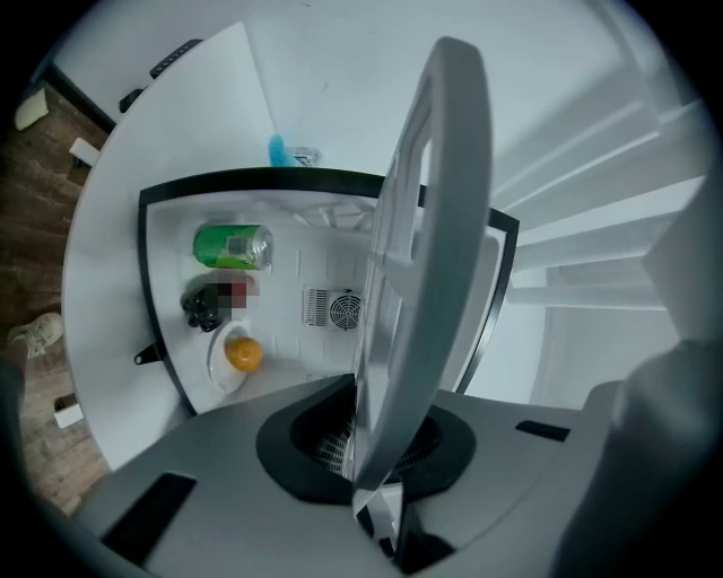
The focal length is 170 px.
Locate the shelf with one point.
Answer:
[427, 237]

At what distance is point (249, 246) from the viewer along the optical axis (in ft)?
0.614

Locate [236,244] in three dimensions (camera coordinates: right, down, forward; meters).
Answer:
(-0.158, -0.057, 0.183)

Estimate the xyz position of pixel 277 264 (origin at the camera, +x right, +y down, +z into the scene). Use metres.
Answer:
(-0.125, -0.036, 0.235)

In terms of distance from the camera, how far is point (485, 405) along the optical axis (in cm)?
5.6

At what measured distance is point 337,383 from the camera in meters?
0.087

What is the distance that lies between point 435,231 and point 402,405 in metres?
0.052

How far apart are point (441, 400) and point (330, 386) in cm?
5.6

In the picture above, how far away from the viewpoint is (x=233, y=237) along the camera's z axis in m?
0.181

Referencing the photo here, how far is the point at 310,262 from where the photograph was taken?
0.781ft

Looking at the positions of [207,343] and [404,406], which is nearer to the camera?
[404,406]

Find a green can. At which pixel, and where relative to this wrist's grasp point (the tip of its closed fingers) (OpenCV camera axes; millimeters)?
[232,244], offset (-173, -111, 72)

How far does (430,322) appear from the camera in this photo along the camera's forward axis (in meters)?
0.041

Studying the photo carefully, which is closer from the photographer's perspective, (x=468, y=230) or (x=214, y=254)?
(x=468, y=230)

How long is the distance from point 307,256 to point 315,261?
0.043ft

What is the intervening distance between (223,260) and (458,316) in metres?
0.258

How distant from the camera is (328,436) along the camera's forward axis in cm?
7.3

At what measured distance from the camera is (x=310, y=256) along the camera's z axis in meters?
0.236
